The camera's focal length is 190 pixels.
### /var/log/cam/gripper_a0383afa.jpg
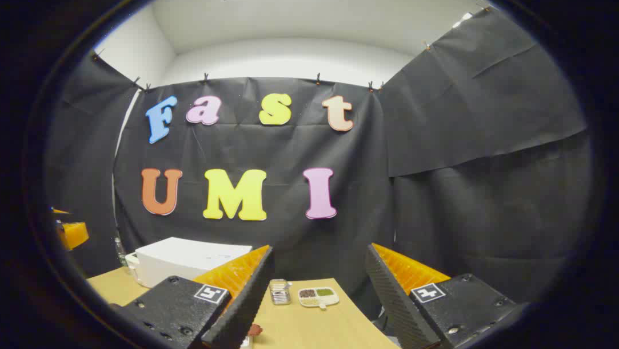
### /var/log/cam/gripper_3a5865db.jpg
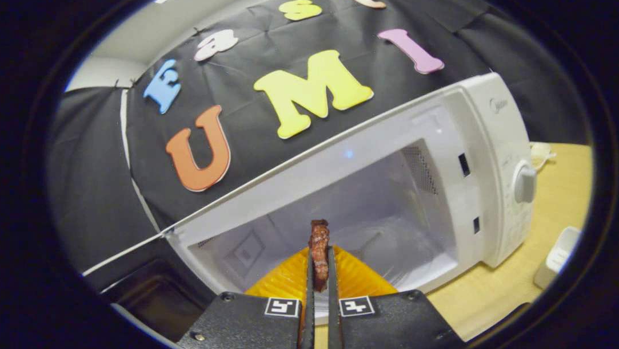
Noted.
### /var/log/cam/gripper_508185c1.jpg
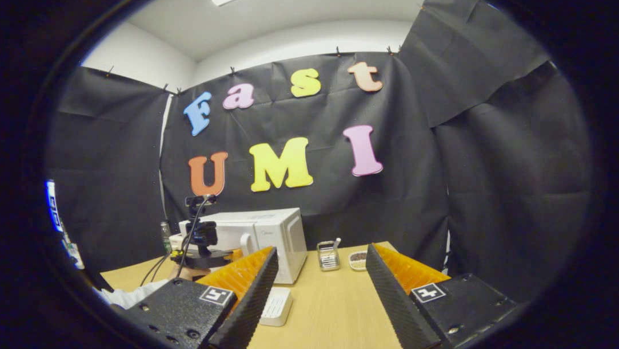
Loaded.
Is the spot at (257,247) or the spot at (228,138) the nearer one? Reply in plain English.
Should be the spot at (257,247).

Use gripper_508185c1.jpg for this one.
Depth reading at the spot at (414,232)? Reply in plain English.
Depth: 32.2 inches.

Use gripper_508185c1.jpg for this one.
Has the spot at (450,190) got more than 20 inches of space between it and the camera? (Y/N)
Y

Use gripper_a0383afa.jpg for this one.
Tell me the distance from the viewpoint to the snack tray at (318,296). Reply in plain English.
That's 24.2 inches.

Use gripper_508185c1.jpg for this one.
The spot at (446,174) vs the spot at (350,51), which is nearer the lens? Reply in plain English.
The spot at (446,174), by the look of it.

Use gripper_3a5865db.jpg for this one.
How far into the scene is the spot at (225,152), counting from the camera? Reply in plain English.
Looks like 23.0 inches.

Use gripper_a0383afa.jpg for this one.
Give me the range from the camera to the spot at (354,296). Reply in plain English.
Around 34.0 inches.

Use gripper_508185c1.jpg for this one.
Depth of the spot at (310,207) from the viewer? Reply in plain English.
Estimated at 37.5 inches.

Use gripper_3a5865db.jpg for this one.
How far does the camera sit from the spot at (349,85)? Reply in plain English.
I'd say 21.7 inches.

